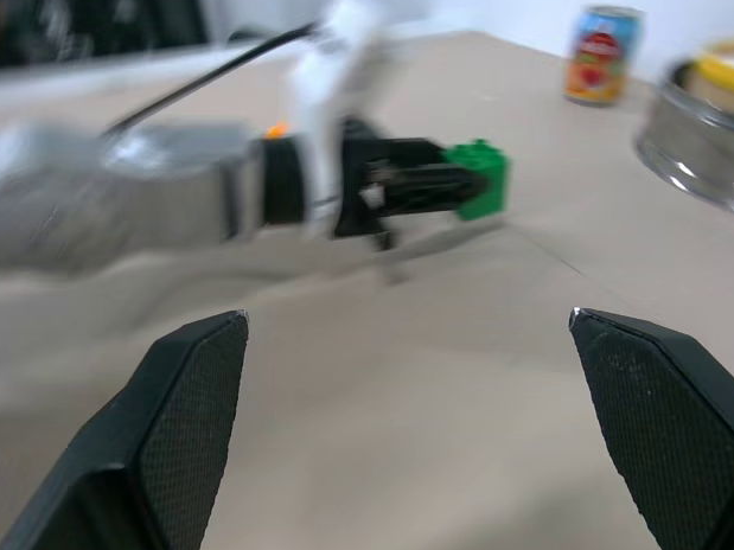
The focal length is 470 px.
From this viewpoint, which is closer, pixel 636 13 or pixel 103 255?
pixel 103 255

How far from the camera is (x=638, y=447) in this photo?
0.253ft

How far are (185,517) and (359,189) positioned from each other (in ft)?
0.649

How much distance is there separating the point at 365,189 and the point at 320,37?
7.7 cm

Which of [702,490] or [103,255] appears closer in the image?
[702,490]

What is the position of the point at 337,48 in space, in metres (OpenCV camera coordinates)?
(-0.014, -0.107, 0.218)

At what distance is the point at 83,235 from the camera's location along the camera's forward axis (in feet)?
0.664

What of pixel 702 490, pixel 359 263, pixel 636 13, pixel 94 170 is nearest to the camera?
pixel 702 490

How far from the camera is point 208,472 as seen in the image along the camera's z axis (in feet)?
0.244

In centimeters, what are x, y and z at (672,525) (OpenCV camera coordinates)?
(4.6, 3.8, 6.9)

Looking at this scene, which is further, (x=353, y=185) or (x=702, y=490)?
(x=353, y=185)

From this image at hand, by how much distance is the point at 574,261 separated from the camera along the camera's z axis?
30.6 cm

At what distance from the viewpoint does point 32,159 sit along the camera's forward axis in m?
0.183

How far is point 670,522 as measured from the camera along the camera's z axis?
2.74 inches

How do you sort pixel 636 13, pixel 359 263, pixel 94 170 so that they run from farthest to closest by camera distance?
pixel 636 13 > pixel 359 263 > pixel 94 170

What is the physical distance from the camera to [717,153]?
35.9 centimetres

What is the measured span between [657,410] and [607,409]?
15 millimetres

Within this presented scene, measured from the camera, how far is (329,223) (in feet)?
0.828

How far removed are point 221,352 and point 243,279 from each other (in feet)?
0.655

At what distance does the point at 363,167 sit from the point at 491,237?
12.3 cm

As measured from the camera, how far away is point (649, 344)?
0.249 feet

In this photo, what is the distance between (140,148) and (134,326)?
9.7 centimetres

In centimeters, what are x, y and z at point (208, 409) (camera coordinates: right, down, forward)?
(-2.6, 2.2, 7.7)
